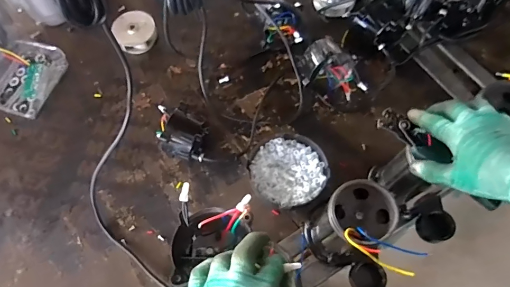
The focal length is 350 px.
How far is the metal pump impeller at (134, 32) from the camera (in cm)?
81.0
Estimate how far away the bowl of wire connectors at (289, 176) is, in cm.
67.8
